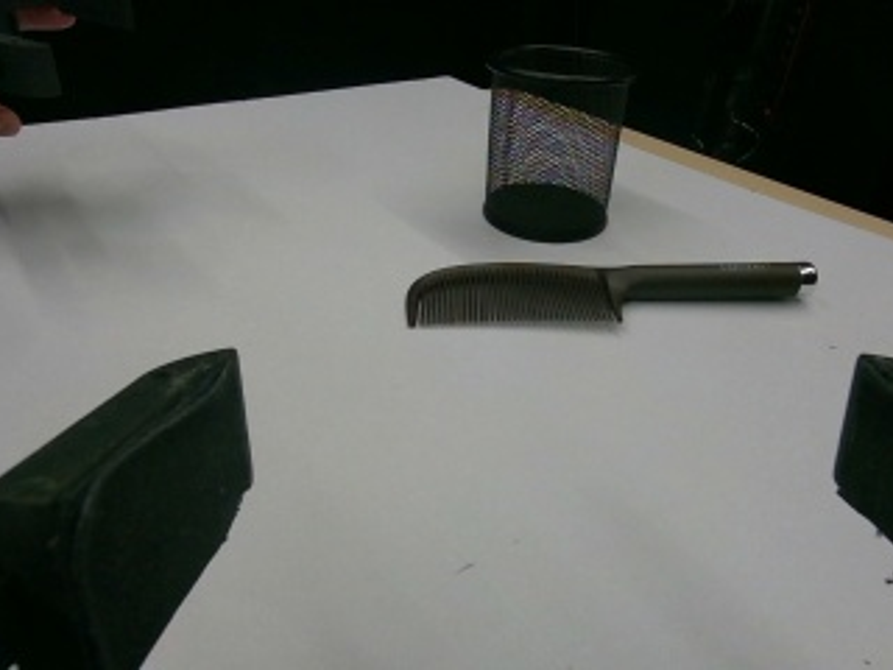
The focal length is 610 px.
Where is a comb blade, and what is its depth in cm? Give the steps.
Position in the image: (484, 291)
Edge pixels: (408, 295), (606, 292)
Size in the image = sqrt((606 - 408)^2 + (295 - 292)^2) = 198 px
Actual size: about 10.2 cm
Distance = focal length * actual size / size in the image = 610 * 10.2 / 198 = 31.4 cm
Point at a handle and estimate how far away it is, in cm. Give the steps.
Position in the image: (718, 280)
Edge pixels: (607, 284), (816, 280)
Size in the image = sqrt((816 - 607)^2 + (284 - 280)^2) = 209 px
Actual size: about 11.4 cm
Distance = focal length * actual size / size in the image = 610 * 11.4 / 209 = 33.3 cm
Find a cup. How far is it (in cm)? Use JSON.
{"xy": [559, 85], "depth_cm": 32.0}
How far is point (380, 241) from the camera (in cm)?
36.7
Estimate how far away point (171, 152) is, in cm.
47.1
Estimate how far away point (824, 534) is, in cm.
20.6
